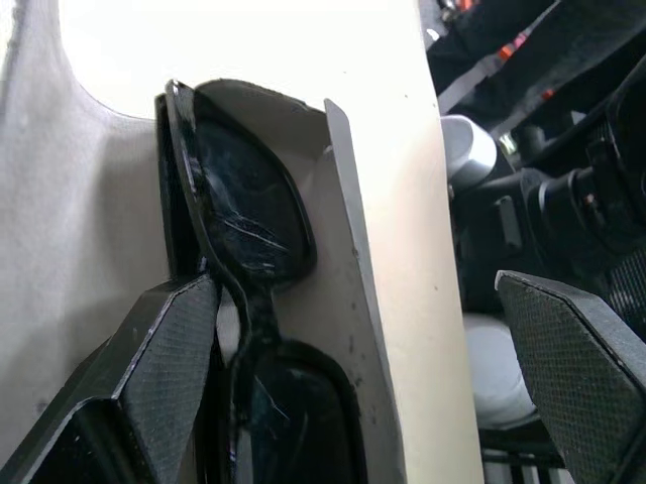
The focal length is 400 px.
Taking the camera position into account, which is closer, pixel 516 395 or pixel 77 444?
pixel 77 444

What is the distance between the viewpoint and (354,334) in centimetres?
12.3

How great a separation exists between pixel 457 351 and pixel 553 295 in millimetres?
83

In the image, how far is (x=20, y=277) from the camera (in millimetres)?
91

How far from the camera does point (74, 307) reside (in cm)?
9.4

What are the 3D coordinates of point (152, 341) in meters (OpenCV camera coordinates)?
(-0.029, 0.016, 0.066)

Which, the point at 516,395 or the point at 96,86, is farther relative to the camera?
the point at 516,395

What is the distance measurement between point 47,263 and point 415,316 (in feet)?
0.387

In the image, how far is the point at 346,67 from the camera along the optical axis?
0.619 ft

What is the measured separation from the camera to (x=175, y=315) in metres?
0.075

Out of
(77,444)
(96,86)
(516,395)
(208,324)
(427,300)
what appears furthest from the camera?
(516,395)

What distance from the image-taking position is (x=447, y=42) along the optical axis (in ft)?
3.082

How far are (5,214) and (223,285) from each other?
55mm

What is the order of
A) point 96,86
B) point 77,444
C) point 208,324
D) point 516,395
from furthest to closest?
1. point 516,395
2. point 96,86
3. point 208,324
4. point 77,444

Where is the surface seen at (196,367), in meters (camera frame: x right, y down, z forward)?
(-0.027, 0.026, 0.084)

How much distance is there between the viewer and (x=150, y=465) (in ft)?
0.208

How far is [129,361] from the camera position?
0.061m

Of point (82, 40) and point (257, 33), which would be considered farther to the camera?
point (257, 33)

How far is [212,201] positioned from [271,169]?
0.106ft

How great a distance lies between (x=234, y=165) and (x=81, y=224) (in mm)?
43

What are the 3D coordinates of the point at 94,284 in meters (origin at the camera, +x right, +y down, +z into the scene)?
(-0.057, 0.010, 0.098)

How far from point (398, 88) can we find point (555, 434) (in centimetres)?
17.3

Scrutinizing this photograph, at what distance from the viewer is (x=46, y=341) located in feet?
0.292
